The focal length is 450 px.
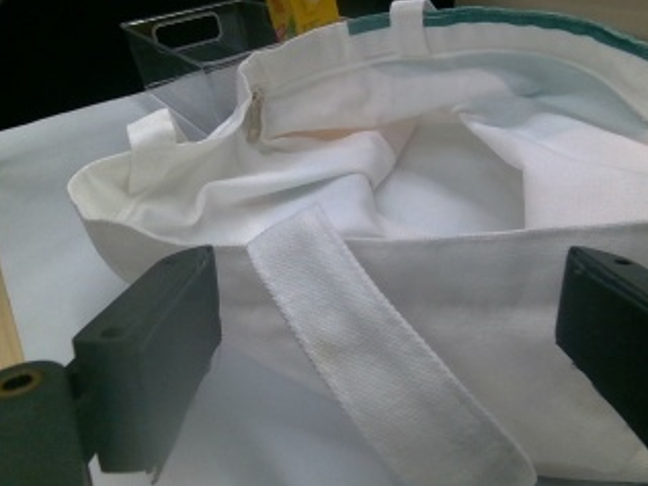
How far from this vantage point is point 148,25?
532 mm

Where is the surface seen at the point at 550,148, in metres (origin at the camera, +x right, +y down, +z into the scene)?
(0.113, -0.047, 0.215)

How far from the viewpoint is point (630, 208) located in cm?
16.7

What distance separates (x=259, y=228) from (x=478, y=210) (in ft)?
0.462

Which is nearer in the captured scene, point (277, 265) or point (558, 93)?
point (277, 265)

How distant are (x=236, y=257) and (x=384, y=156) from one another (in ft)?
0.671

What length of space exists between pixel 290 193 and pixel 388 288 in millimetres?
159

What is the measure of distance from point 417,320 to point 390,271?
19 millimetres

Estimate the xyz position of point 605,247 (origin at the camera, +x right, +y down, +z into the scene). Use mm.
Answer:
(73, 1, 111)

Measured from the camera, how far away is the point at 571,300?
0.298ft

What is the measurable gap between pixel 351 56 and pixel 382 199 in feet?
0.336

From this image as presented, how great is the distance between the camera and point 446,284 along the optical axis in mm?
128

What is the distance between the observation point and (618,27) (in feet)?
3.811

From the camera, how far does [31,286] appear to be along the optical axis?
292 millimetres

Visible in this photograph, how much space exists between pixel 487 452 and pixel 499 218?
208 mm

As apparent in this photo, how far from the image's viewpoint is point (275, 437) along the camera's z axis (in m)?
0.194

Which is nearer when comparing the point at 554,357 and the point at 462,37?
the point at 554,357

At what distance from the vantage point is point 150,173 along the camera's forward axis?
244 mm

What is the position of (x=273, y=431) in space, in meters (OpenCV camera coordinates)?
(-0.022, 0.083, 0.196)

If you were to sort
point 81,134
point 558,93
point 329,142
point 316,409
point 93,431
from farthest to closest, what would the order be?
point 81,134
point 329,142
point 558,93
point 316,409
point 93,431

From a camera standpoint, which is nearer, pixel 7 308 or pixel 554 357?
pixel 554 357

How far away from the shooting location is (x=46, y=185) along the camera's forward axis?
15.55 inches

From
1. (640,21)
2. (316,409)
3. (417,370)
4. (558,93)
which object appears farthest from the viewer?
(640,21)
